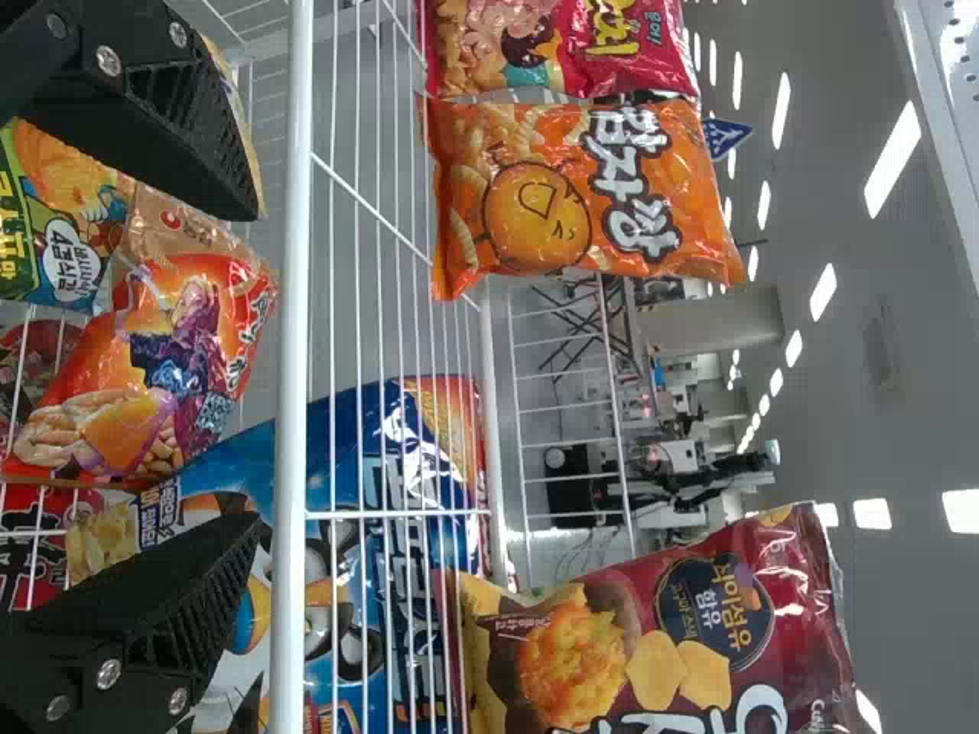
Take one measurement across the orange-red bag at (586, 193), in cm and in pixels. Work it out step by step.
Physical size ~ 20.4 cm
Edges: (438, 199), (716, 189)
Size in pixels = sqrt((716 - 438)**2 + (199 - 189)**2) = 278 px
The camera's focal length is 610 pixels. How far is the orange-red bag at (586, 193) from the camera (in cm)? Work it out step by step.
Depth = focal length * physical size / size in pixels = 610 * 20.4 / 278 = 44.8 cm
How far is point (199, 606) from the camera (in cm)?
11.7
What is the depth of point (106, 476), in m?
0.425
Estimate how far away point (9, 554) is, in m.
0.406
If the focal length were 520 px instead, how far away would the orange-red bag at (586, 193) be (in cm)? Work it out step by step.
Depth = focal length * physical size / size in pixels = 520 * 20.4 / 278 = 38.2 cm
